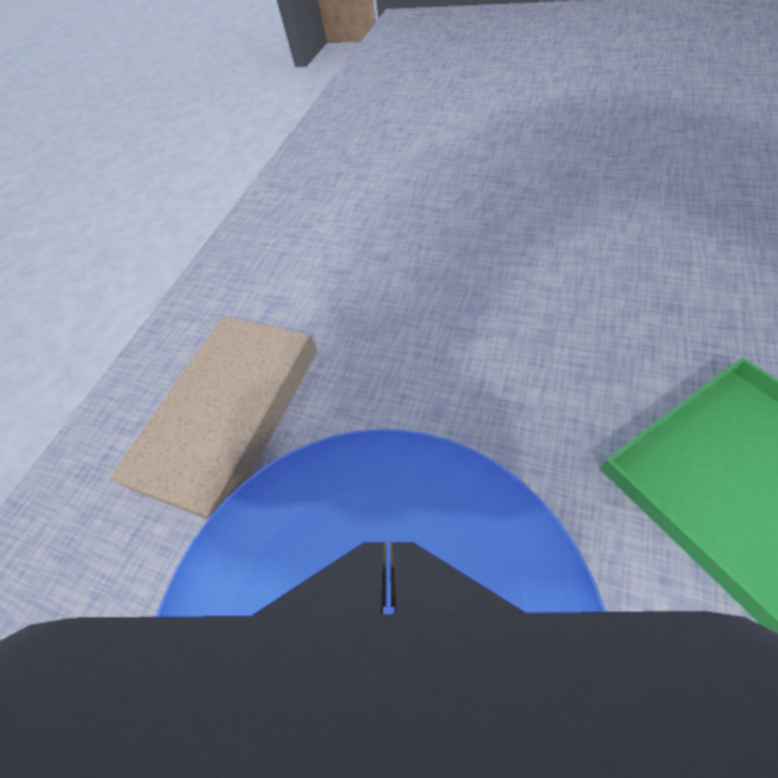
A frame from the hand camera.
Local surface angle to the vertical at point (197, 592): 49°
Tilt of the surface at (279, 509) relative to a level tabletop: 32°
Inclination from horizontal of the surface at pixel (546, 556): 39°
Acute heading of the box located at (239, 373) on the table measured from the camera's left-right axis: 70°
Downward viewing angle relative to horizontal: 57°
